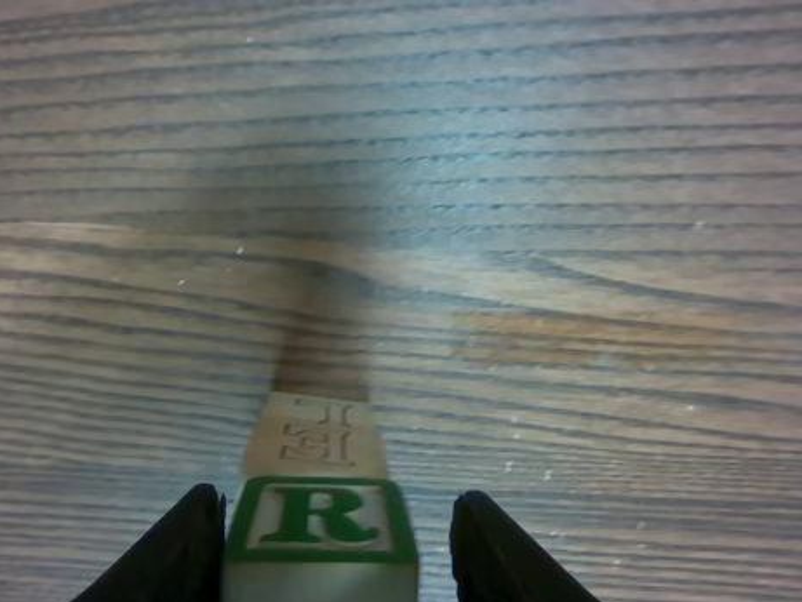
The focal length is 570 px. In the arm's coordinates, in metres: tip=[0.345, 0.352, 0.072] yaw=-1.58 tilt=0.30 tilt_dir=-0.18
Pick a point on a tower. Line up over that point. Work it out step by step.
Tower: pixel (319, 434)
Going straight down, the gripper lands at: (352, 518)
Offset right in the image: about -0.006 m
Offset up in the image: about 0.000 m
Image right, in the arm's axes = (cos(yaw), sin(yaw)) = (cos(-1.58), sin(-1.58)) = (-0.009, -1.000)
Image up, in the arm's axes = (-sin(yaw), cos(yaw)) = (1.000, -0.009)
Move = offset right * image right + offset up * image up = -0.006 * (-0.009, -1.000) + 0.000 * (1.000, -0.009) = (0.000, 0.006) m
Target = tip + move = (0.345, 0.352) + (0.000, 0.006) = (0.345, 0.358) m
Length of the move = sqrt(0.000^2 + 0.006^2) = 0.006 m
Lined up before moving (within 0.02 m)? 0.006 < 0.02, so yes
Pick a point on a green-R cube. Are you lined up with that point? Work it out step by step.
Green-R cube: pixel (319, 519)
Going straight down, the gripper lands at: (352, 518)
Offset right in the image: about -0.006 m
Offset up in the image: about 0.000 m
Image right, in the arm's axes = (cos(yaw), sin(yaw)) = (cos(-1.58), sin(-1.58)) = (-0.009, -1.000)
Image up, in the arm's axes = (-sin(yaw), cos(yaw)) = (1.000, -0.009)
Move = offset right * image right + offset up * image up = -0.006 * (-0.009, -1.000) + 0.000 * (1.000, -0.009) = (0.000, 0.006) m
Target = tip + move = (0.345, 0.352) + (0.000, 0.006) = (0.345, 0.358) m
Length of the move = sqrt(0.000^2 + 0.006^2) = 0.006 m
Lined up (within 0.02 m)? 0.006 < 0.02, so yes
